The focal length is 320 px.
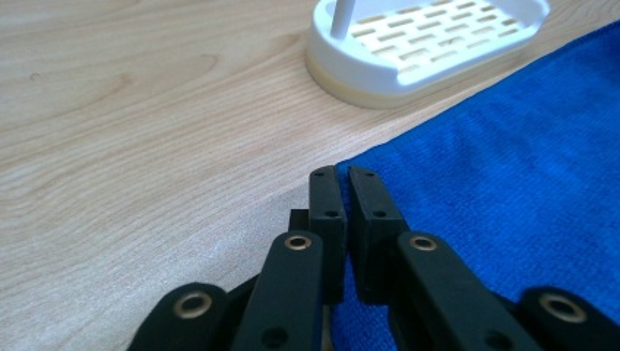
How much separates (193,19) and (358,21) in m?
0.094

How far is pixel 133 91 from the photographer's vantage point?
142mm

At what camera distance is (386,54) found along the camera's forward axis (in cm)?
16.7

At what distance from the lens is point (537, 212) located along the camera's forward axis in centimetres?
12.2

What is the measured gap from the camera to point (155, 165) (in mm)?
123

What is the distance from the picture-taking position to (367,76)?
0.479 feet

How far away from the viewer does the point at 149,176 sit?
12.0 cm

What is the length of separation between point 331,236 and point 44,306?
87 mm

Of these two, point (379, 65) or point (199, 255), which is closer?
point (199, 255)

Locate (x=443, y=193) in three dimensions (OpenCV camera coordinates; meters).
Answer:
(0.051, 0.007, 0.120)

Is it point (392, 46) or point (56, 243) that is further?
point (392, 46)

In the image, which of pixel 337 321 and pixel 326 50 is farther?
pixel 326 50

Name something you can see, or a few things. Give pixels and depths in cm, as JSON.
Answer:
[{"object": "rack", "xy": [430, 44], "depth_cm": 18.0}, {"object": "cloth", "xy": [512, 182], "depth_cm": 13.2}]

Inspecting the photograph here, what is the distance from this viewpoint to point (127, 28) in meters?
0.166

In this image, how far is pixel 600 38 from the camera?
0.723 feet

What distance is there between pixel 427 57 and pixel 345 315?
143mm

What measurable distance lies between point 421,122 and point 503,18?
0.389 feet

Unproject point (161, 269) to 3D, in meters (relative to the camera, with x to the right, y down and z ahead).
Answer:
(-0.048, 0.030, 0.102)
